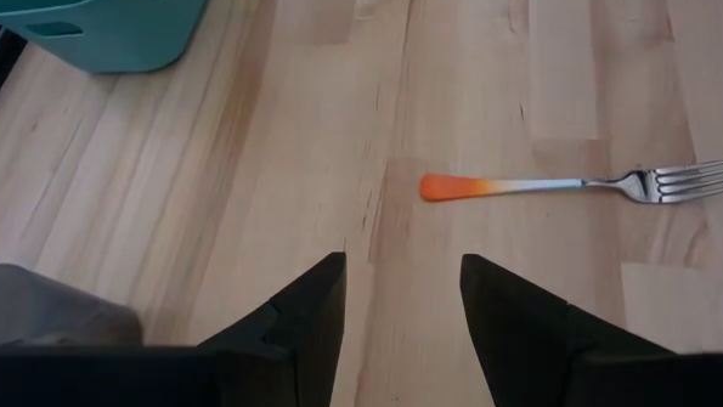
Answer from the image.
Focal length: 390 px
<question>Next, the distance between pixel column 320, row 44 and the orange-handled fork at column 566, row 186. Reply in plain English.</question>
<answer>The 3D distance between pixel column 320, row 44 and the orange-handled fork at column 566, row 186 comes to 21.6 centimeters.</answer>
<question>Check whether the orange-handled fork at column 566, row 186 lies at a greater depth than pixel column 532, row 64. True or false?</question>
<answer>false</answer>
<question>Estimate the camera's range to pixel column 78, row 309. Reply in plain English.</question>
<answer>The estimated depth of pixel column 78, row 309 from the camera is 21.9 centimeters.</answer>
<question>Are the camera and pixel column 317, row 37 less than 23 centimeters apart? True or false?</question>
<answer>false</answer>
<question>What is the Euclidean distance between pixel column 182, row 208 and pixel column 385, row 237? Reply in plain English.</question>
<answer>Pixel column 385, row 237 lies at a distance from pixel column 182, row 208 of about 15.1 centimeters.</answer>
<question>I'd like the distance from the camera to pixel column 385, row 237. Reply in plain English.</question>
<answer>The scene depth at pixel column 385, row 237 is 24.5 centimeters.</answer>
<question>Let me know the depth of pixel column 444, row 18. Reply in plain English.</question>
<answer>The camera sees pixel column 444, row 18 at a depth of 30.5 centimeters.</answer>
